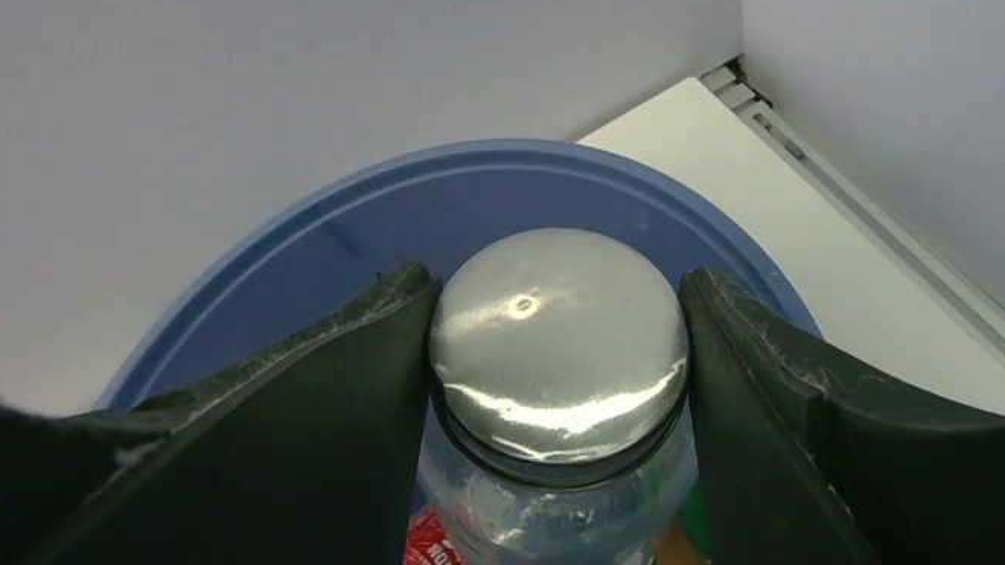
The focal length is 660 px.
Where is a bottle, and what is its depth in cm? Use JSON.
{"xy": [556, 450], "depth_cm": 11.3}
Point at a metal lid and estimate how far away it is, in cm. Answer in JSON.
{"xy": [556, 335], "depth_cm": 12.4}
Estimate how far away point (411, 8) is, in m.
0.463
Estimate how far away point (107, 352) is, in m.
0.535
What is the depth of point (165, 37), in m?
0.400
